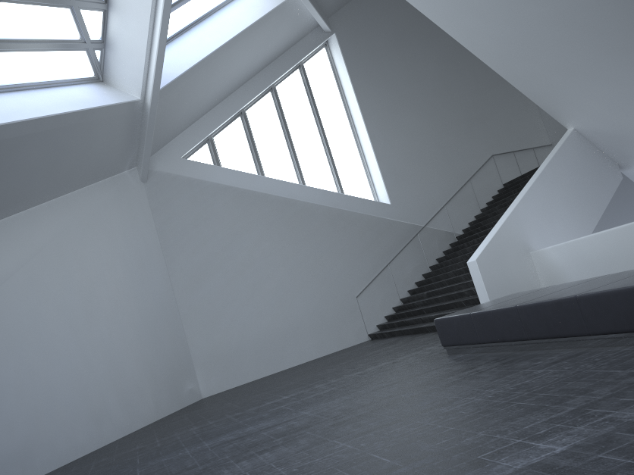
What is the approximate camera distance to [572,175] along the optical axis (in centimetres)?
1618

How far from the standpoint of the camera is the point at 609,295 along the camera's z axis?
21.9 feet

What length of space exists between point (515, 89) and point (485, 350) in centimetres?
1856

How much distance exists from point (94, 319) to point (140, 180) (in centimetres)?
476

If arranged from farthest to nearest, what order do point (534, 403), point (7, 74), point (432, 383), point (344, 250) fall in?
1. point (344, 250)
2. point (7, 74)
3. point (432, 383)
4. point (534, 403)

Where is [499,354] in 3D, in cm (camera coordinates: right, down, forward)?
(232, 150, 866)

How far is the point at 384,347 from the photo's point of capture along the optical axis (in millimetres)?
15220

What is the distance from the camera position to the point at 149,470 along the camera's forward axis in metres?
7.92

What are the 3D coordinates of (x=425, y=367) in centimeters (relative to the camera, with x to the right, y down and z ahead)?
(153, 184, 957)

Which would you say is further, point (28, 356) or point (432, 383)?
point (28, 356)

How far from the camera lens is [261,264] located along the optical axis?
18079 mm

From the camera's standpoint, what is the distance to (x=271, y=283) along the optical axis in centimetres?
1809

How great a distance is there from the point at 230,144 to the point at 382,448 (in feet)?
48.4

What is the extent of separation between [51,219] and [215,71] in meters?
6.55

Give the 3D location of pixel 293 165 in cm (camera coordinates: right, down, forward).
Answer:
(-72, -216, 2012)

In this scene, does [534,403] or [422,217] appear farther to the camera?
[422,217]

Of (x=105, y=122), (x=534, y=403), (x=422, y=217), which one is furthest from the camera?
(x=422, y=217)

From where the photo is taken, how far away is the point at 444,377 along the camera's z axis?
815 centimetres

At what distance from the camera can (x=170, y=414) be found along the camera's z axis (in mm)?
14587

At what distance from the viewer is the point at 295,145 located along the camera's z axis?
20.4 metres

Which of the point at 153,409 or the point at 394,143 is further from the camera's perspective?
the point at 394,143

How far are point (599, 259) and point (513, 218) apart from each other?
7.41ft

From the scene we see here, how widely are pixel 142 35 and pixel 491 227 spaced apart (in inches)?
426
